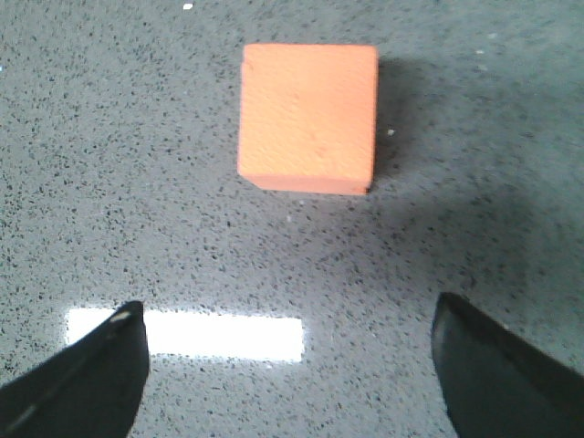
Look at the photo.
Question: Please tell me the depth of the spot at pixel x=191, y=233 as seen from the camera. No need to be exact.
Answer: roughly 26 cm

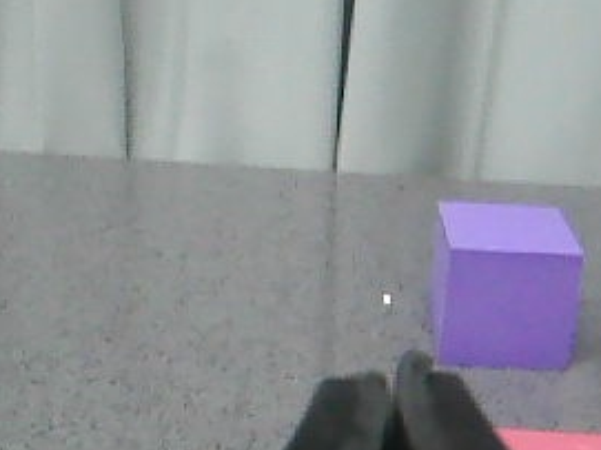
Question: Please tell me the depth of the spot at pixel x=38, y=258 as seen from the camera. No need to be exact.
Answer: roughly 60 cm

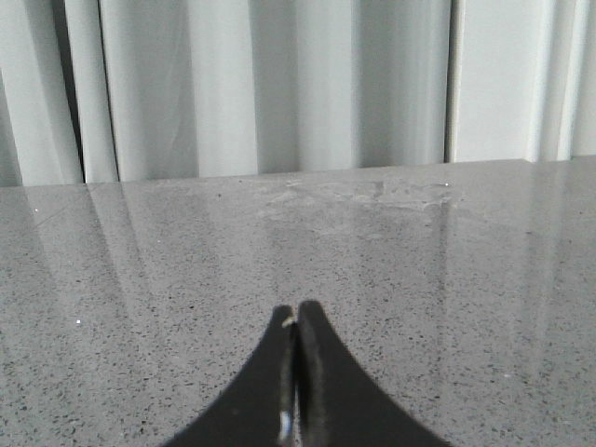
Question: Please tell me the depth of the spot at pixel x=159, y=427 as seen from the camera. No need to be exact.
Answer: roughly 24 cm

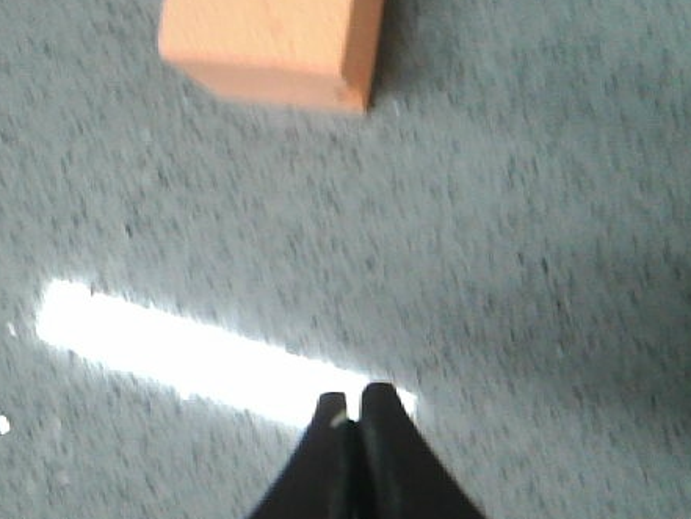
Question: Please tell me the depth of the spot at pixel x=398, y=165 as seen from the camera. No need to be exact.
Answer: roughly 29 cm

